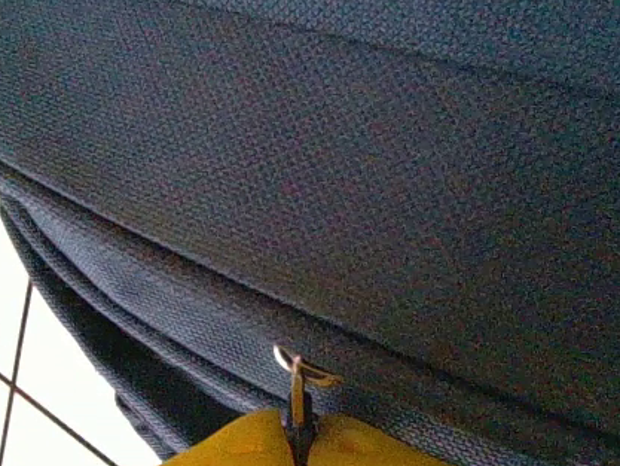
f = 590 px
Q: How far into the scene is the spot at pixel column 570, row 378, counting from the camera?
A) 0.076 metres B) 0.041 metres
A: A)
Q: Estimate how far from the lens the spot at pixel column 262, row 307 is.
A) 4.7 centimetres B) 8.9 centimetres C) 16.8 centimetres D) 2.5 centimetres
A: B)
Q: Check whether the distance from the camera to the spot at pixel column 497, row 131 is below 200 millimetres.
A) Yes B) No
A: A)
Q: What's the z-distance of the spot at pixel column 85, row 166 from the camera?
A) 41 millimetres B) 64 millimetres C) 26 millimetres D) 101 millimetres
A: D)
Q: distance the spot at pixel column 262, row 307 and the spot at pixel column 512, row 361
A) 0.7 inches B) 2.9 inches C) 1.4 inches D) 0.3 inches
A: C)
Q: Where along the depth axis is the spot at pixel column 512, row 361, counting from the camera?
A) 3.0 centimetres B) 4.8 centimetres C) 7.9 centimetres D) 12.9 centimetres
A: C)
